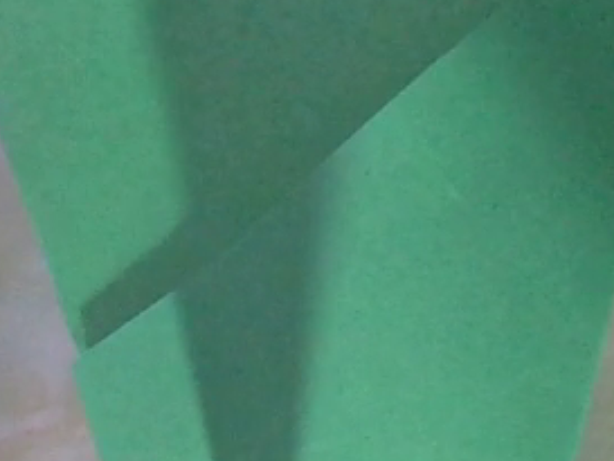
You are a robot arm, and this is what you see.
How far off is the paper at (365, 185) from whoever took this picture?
~10.9 centimeters
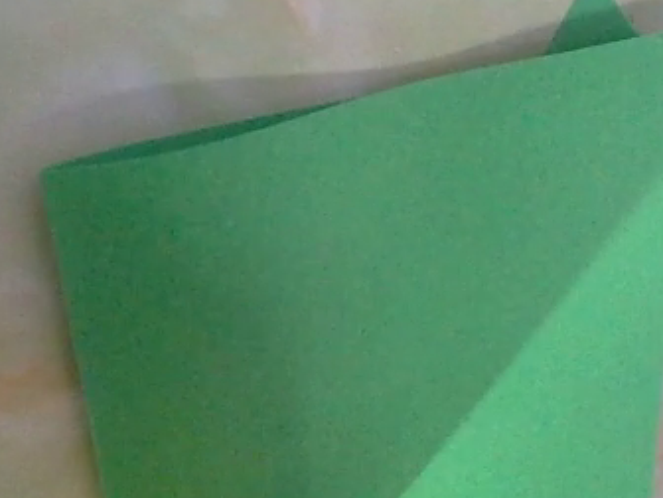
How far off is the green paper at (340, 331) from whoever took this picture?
~8.8 centimeters
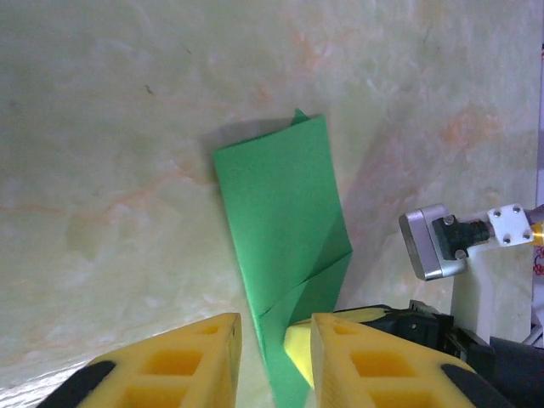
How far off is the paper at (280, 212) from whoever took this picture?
~20.7 centimeters
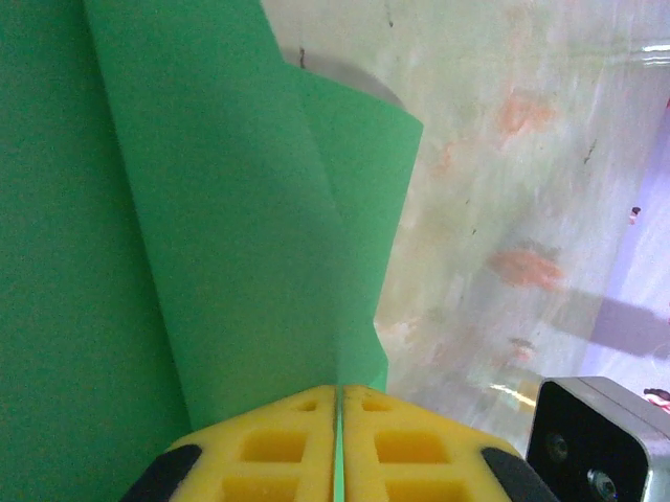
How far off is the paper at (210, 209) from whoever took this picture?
~6.4 centimeters
